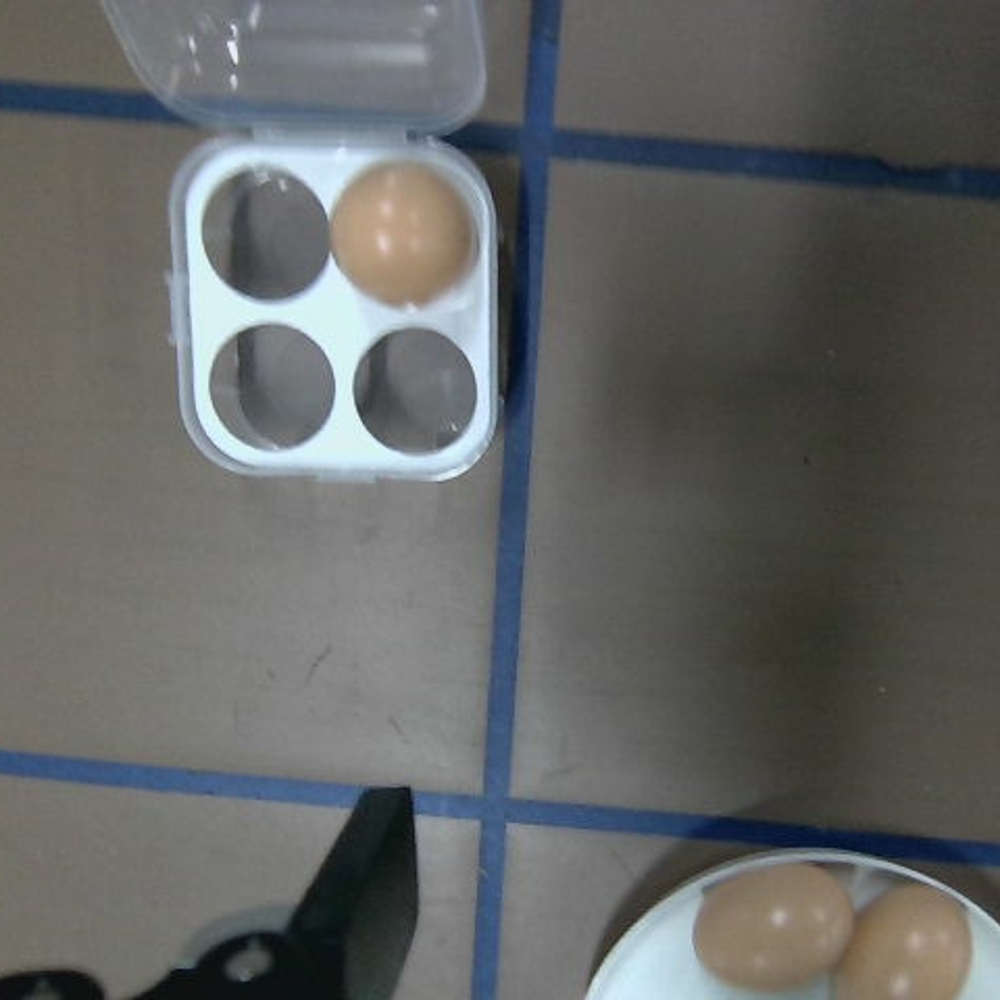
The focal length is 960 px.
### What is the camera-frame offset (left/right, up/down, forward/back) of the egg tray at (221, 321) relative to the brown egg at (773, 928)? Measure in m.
left: 0.180 m, up: 0.203 m, back: 0.022 m

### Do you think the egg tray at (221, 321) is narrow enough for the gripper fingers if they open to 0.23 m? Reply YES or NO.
YES

